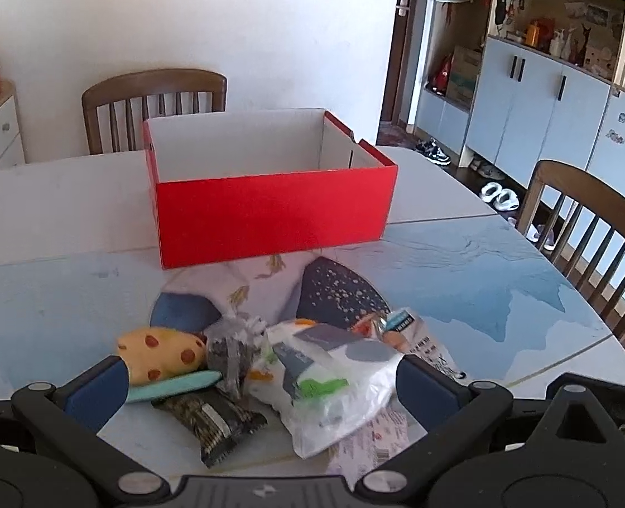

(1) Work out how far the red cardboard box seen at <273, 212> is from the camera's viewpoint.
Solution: around 0.450m
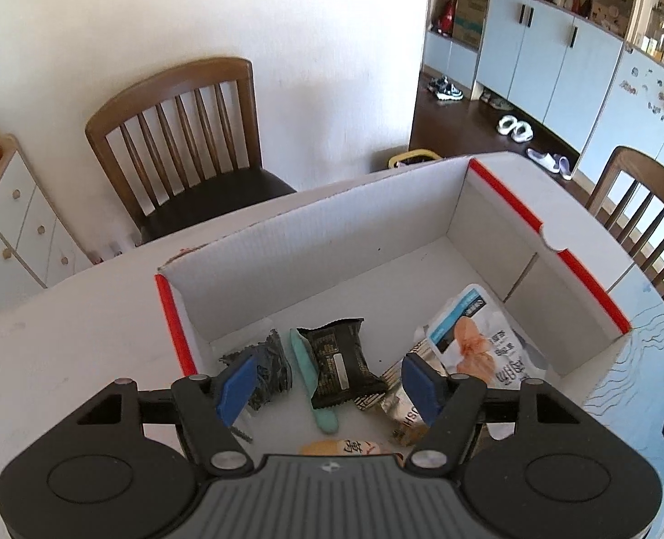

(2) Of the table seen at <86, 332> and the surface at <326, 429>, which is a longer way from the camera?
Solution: the table seen at <86, 332>
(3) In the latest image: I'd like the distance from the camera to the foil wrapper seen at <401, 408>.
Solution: around 0.216m
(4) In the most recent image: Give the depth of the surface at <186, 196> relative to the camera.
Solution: around 0.889m
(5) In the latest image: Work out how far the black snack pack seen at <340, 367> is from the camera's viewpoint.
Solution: around 0.244m
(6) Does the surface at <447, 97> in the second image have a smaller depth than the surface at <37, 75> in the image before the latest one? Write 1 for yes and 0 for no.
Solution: 0
